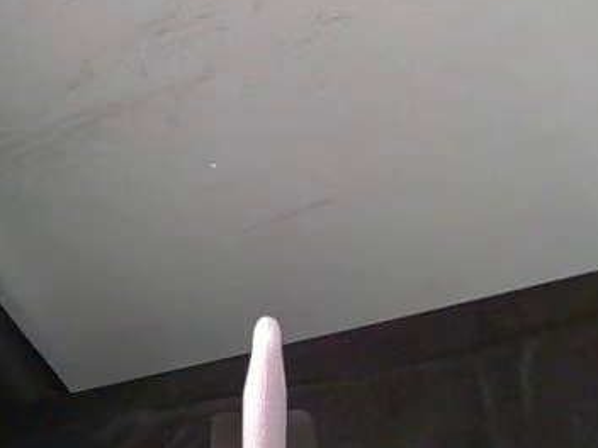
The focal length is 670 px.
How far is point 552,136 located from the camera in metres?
0.692

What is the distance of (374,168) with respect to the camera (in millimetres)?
738

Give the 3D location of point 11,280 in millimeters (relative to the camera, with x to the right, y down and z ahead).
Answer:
(-412, 83, 922)

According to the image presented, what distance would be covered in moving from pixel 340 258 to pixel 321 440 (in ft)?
1.387

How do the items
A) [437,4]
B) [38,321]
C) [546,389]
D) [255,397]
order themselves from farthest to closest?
1. [38,321]
2. [437,4]
3. [546,389]
4. [255,397]

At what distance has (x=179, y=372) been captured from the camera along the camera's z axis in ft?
1.660

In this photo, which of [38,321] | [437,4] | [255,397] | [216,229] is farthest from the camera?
[38,321]

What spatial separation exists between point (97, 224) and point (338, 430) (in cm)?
53.8

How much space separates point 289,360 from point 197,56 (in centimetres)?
37.1

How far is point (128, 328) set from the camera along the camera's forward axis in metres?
0.931

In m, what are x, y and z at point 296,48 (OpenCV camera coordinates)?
(-0.003, -0.179, 0.677)

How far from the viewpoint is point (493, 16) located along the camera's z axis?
0.634 meters

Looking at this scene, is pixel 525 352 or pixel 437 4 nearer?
pixel 525 352

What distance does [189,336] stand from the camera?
922mm

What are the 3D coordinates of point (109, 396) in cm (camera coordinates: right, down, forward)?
(-15.0, 13.7, 52.3)

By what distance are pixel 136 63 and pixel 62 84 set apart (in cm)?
10.0

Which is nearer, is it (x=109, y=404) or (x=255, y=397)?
(x=255, y=397)

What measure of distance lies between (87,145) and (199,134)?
144 mm

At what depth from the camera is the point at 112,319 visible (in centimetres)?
92.8

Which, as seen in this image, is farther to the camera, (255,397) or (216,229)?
(216,229)

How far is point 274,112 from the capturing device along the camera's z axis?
719 mm

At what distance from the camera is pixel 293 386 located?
44.3 centimetres

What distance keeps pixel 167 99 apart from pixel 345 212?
0.785 feet
